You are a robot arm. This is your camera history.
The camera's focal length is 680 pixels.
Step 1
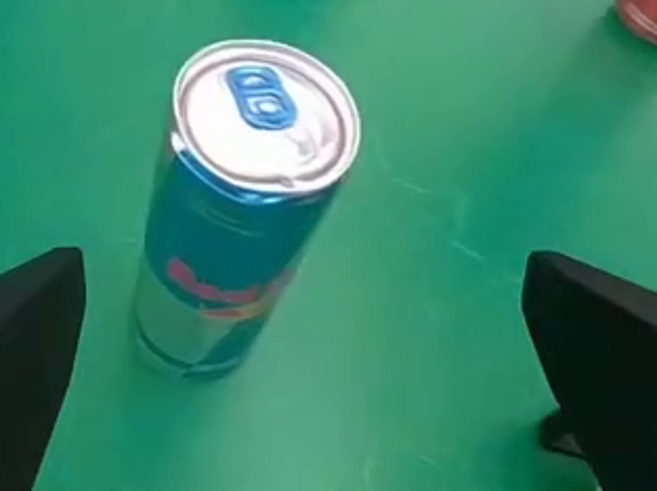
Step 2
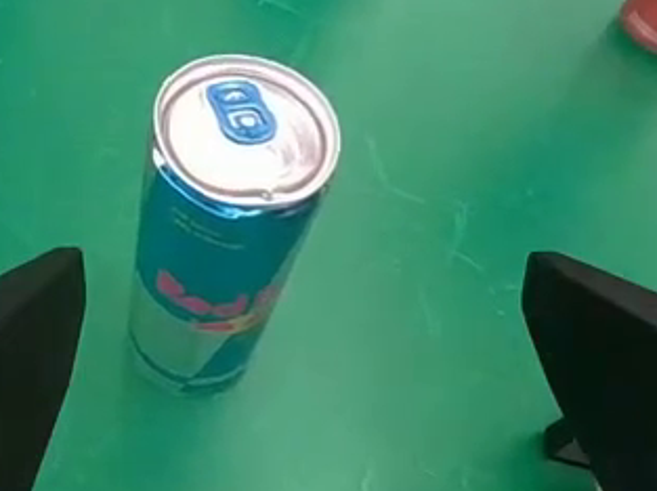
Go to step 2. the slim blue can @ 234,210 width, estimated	0.048 m
